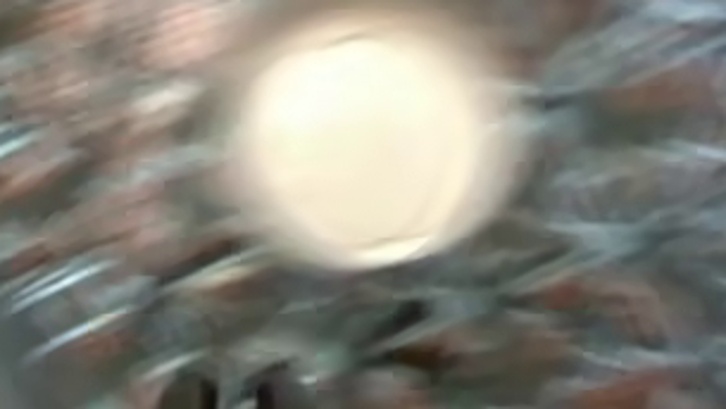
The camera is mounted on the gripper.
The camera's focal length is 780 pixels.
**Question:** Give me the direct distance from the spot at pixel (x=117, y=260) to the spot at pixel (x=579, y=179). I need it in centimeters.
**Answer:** 16.9

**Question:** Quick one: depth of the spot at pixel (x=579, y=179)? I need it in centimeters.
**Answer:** 28.1

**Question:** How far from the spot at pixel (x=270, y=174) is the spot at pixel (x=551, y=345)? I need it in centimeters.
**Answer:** 12.0

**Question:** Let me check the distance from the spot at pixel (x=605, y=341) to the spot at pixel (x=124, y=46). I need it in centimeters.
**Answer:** 20.3

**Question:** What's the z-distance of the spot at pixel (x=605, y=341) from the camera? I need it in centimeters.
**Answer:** 30.1

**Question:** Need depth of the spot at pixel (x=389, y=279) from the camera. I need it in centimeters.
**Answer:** 29.1

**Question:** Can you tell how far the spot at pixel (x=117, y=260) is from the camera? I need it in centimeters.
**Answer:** 28.8

